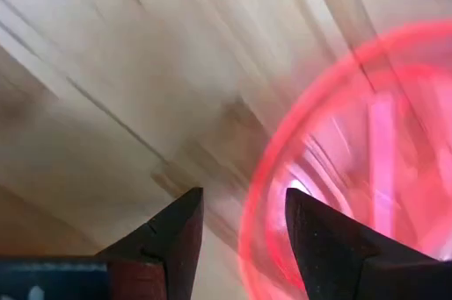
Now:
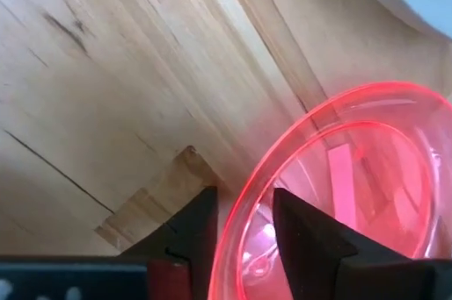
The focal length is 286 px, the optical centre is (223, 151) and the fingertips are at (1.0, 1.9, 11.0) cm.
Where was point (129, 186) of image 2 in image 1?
[180, 134]
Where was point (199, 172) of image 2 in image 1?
[246, 122]
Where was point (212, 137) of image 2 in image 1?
[258, 85]
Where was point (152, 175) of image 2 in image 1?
[203, 126]
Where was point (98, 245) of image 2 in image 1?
[154, 188]
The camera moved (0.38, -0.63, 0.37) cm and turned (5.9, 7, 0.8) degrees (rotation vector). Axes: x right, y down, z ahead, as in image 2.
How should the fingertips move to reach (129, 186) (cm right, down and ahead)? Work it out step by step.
Same point in image 1: (180, 134)
Lens distortion: small
Without the rotation = (180, 134) rotated by (-5.9, -7, -0.8) degrees = (143, 164)
Disparity in y = 164 − 186 = -22 px
Pixels from centre = 164 − 151 = 13 px
Depth = (focal length × move down − pixels from centre × move ahead) ÷ disparity = (286 × (-0.63) − 13 × 0.37) ÷ (-22) = (-180.18 − 4.81) ÷ (-22) = -184.99 ÷ (-22) = 8.4 cm
Right of the camera = (x − centre x) × depth ÷ focal length = (129 − 223) × 8.4 ÷ 286 = -2.8 cm
Down from the camera = (y − centre y) × depth ÷ focal length = (186 − 151) × 8.4 ÷ 286 = 1.0 cm
Offset = (right, down, depth) − fingertips = (-2.8, 1.0, 8.4) − (1.0, 1.9, 11.0) = (-3.8, -0.9, -2.6) cm
Is that point where the fingertips would close? maybe
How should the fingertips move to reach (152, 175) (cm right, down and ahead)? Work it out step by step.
Same point in image 1: (203, 126)
Lens distortion: small
Without the rotation = (203, 126) rotated by (-5.9, -7, -0.8) degrees = (167, 156)
Disparity in y = 156 − 175 = -19 px
Pixels from centre = 156 − 151 = 5 px
Depth = (focal length × move down − pixels from centre × move ahead) ÷ disparity = (286 × (-0.63) − 5 × 0.37) ÷ (-19) = (-180.18 − 1.85) ÷ (-19) = -182.03 ÷ (-19) = 9.6 cm
Right of the camera = (x − centre x) × depth ÷ focal length = (152 − 223) × 9.6 ÷ 286 = -2.4 cm
Down from the camera = (y − centre y) × depth ÷ focal length = (175 − 151) × 9.6 ÷ 286 = 0.8 cm
Offset = (right, down, depth) − fingertips = (-2.4, 0.8, 9.6) − (1.0, 1.9, 11.0) = (-3.4, -1.1, -1.4) cm
Is that point where the fingertips would close? maybe
